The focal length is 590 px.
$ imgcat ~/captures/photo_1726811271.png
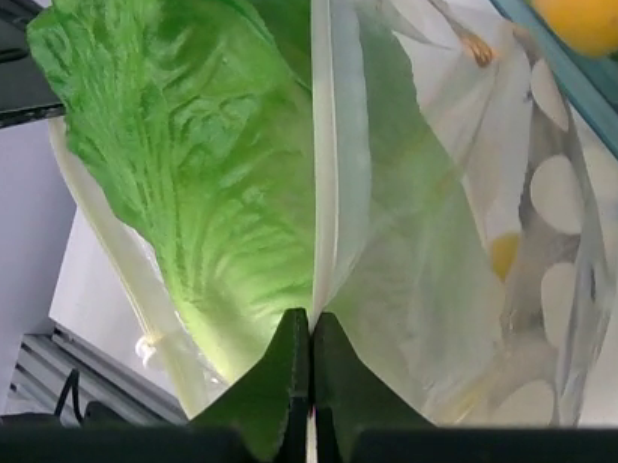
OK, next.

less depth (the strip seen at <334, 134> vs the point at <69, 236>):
the strip seen at <334, 134>
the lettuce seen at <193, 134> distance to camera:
15.0 cm
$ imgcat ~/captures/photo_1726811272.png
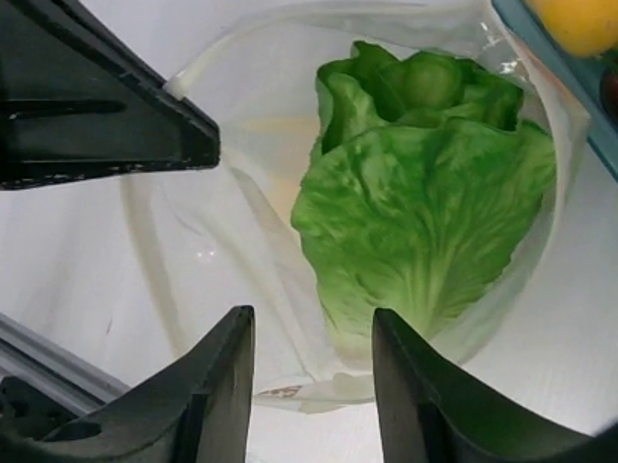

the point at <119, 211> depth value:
57.6 cm
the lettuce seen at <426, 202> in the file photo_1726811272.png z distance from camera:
22.2 cm
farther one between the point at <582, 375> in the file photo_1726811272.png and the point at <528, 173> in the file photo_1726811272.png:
the point at <582, 375> in the file photo_1726811272.png
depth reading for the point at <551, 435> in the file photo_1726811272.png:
7.1 cm
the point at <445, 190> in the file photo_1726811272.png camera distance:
22.1 cm
